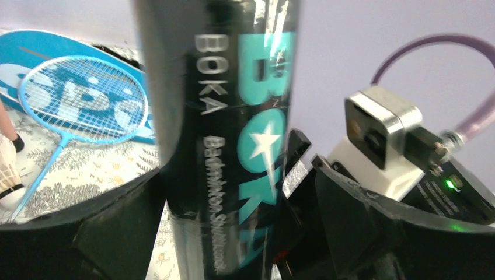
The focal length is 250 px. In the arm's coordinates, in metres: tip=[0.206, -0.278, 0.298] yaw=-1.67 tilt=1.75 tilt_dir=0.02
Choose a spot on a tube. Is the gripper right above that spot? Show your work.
Tube: pixel (219, 43)
Spot straight below the gripper: below the image
Error right in the image: about -0.052 m
Error up in the image: about -0.023 m, after correcting for the viewing angle (in raw pixels, the point is above the landing spot)
Image right, in the arm's axes = (cos(yaw), sin(yaw)) = (cos(-1.67), sin(-1.67)) = (-0.099, -0.995)
Image up, in the arm's axes = (-sin(yaw), cos(yaw)) = (0.995, -0.099)
Move = error right * image right + error up * image up = -0.052 * (-0.099, -0.995) + (-0.023) * (0.995, -0.099) = (-0.018, 0.054) m
New position = tip + move = (0.206, -0.278) + (-0.018, 0.054) = (0.188, -0.224) m
Distance to move = sqrt((-0.018)^2 + 0.054^2) = 0.057 m
Lined up (within 0.02 m)? 0.057 >= 0.02, so no
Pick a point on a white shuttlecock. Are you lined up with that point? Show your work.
White shuttlecock: pixel (13, 189)
Spot straight below the gripper: below the image
Error right in the image: about -0.165 m
Error up in the image: about 0.093 m
Image right, in the arm's axes = (cos(yaw), sin(yaw)) = (cos(-1.67), sin(-1.67)) = (-0.099, -0.995)
Image up, in the arm's axes = (-sin(yaw), cos(yaw)) = (0.995, -0.099)
Move = error right * image right + error up * image up = -0.165 * (-0.099, -0.995) + 0.093 * (0.995, -0.099) = (0.109, 0.155) m
New position = tip + move = (0.206, -0.278) + (0.109, 0.155) = (0.315, -0.123) m
Distance to move = sqrt(0.109^2 + 0.155^2) = 0.189 m
Lined up (within 0.02 m)? 0.189 >= 0.02, so no
